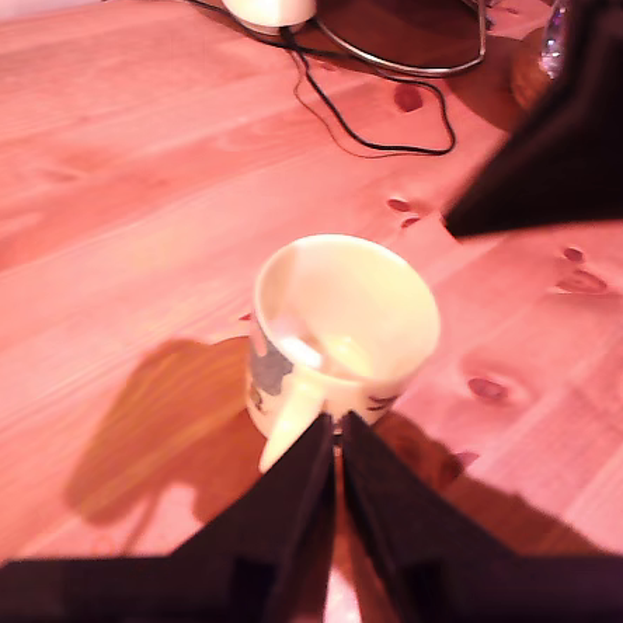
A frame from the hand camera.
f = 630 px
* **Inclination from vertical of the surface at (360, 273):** 7°
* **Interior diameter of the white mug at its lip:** 7.7 cm
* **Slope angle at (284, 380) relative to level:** 89°
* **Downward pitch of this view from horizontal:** 51°
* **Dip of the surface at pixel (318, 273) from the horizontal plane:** 84°
